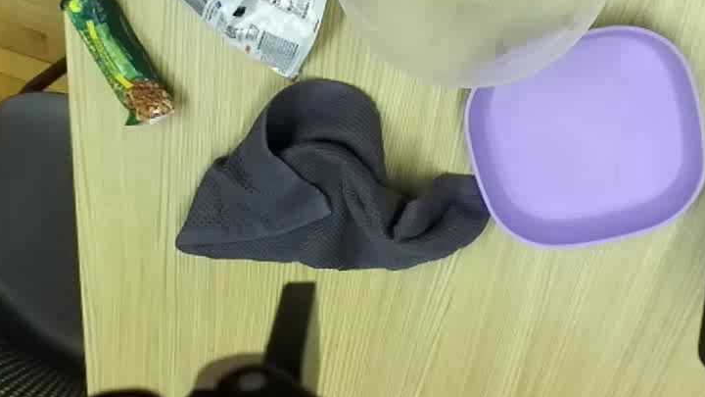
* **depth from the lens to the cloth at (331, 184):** 65.4 centimetres.
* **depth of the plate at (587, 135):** 61.4 centimetres.
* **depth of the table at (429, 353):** 75.2 centimetres.
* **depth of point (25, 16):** 147.9 centimetres.
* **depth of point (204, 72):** 68.2 centimetres.
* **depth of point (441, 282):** 71.3 centimetres.
